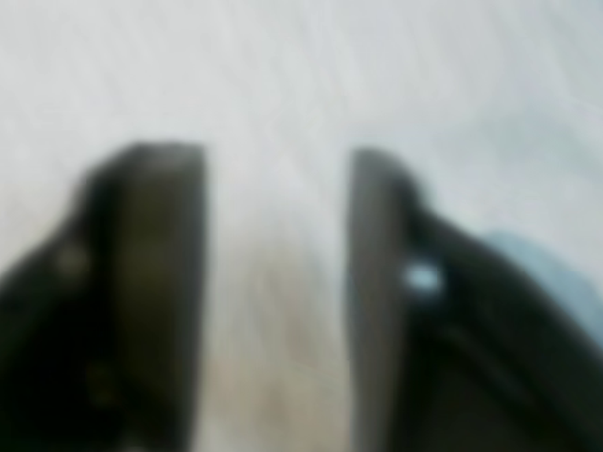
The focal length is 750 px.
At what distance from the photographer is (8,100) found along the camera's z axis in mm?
242

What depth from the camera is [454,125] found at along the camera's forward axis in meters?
0.20

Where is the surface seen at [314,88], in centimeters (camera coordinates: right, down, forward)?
(0.3, -3.9, 21.3)

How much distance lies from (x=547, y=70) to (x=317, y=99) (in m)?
0.06

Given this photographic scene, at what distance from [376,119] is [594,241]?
0.209 ft

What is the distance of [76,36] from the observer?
0.785ft

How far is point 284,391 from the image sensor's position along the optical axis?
0.654 ft

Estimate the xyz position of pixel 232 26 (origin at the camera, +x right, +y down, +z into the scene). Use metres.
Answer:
(-0.021, -0.059, 0.224)

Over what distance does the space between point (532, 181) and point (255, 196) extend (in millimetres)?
74

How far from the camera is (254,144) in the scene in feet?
0.71

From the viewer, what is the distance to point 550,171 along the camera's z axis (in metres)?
0.19

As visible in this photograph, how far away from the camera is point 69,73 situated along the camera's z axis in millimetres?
238

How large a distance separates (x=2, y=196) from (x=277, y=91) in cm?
9.5

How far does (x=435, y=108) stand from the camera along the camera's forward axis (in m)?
0.20

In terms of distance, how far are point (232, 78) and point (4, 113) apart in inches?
3.13

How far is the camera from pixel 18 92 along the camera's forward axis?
0.793 feet

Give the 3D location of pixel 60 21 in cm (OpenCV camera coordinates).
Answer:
(-7.9, -6.7, 24.2)

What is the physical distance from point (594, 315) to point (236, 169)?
10.2 cm
